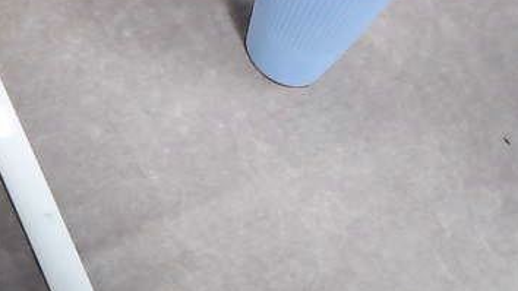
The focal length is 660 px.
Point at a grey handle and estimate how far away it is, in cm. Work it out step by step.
Pixel: (44, 225)
Edge pixels: (15, 208), (50, 192)
Apparent size = sqrt((50 - 15)^2 + (208 - 192)^2) = 38 px
Physical size: about 1.8 cm
Distance from the camera = focal length * physical size / apparent size = 660 * 1.8 / 38 = 31.3 cm
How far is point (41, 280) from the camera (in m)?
0.33
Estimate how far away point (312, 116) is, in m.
0.43
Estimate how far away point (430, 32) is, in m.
0.49
